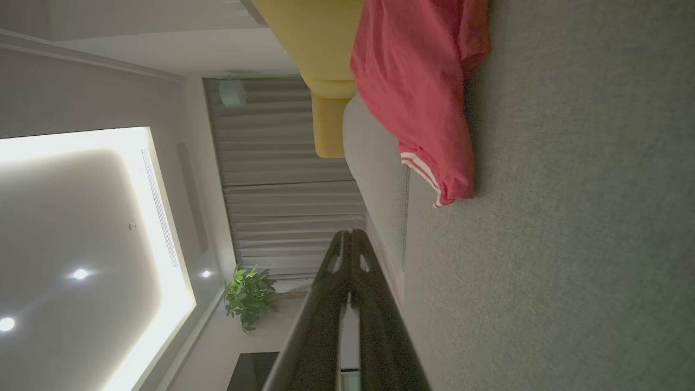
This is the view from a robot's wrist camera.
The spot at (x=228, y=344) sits three hundred eight centimetres from the camera.
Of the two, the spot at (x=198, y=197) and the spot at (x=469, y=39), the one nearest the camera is the spot at (x=469, y=39).
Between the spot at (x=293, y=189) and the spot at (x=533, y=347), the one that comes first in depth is the spot at (x=533, y=347).
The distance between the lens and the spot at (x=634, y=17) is nine centimetres.
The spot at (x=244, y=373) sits two hundred sixty-six centimetres from the camera.
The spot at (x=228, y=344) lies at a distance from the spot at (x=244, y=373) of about fifty-five centimetres.
